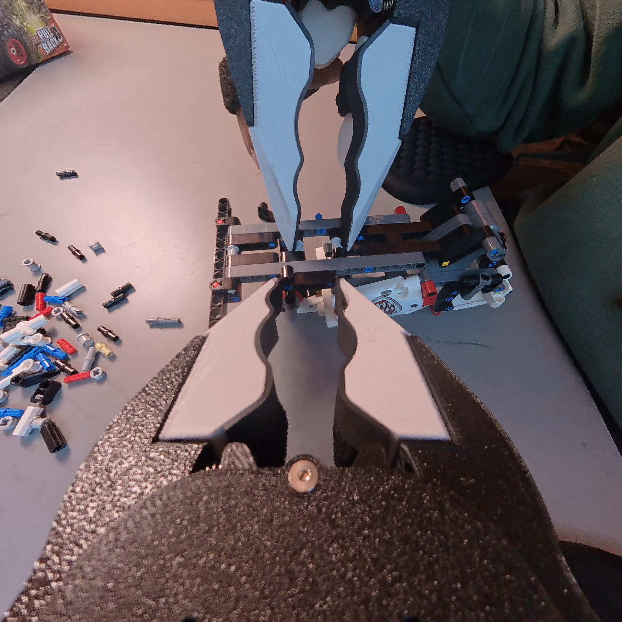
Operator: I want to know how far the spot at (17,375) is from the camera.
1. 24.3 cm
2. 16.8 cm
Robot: 2
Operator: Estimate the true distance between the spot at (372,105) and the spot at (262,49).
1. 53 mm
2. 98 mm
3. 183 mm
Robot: 1
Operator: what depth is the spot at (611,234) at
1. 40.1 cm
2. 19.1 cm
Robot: 2
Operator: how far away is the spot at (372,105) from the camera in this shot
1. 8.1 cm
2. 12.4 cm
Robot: 2
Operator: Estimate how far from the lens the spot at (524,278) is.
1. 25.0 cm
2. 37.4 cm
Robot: 1
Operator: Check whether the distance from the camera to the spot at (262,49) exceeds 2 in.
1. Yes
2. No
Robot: 1
